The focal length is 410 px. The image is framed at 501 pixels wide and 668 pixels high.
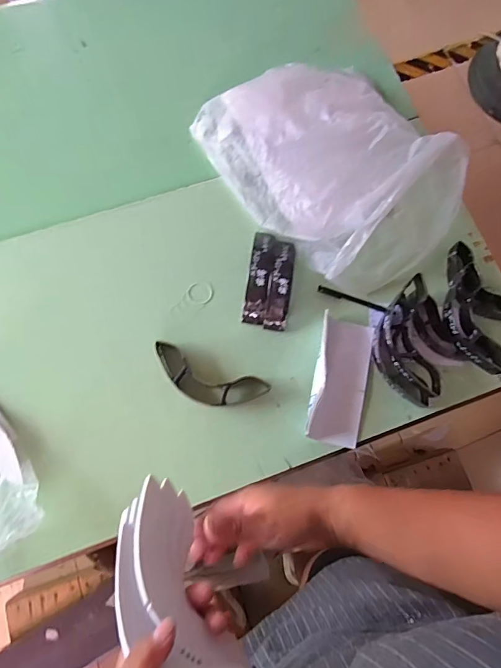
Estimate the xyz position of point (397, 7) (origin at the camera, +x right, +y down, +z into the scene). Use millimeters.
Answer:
(618, -1376, 1722)

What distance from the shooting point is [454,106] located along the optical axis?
1.616m

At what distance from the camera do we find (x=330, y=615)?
502mm

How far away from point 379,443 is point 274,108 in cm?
110.1

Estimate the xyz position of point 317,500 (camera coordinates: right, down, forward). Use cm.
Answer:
(6.0, 14.8, 36.3)

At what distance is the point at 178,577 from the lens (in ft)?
1.139

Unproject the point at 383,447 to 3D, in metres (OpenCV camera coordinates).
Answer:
(0.450, 0.383, 1.383)

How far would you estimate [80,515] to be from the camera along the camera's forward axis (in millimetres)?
638

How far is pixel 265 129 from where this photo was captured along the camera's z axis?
679 millimetres

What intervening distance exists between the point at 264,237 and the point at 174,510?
0.456 meters

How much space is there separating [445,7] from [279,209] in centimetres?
170.1

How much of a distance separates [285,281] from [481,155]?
146.8 cm

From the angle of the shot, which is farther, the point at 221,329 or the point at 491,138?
the point at 491,138

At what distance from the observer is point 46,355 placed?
0.668m

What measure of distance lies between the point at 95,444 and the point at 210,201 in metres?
0.459

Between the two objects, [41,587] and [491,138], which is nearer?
[41,587]

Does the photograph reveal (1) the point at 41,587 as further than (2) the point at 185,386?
Yes

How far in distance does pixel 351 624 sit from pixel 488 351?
0.435m

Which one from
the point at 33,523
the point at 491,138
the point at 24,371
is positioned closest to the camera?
the point at 33,523

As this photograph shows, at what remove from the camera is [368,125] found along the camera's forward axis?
640 millimetres

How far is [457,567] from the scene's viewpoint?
0.327 m

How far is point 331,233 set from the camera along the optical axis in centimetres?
63.2

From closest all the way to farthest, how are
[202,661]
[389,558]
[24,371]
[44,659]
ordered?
[202,661], [389,558], [24,371], [44,659]
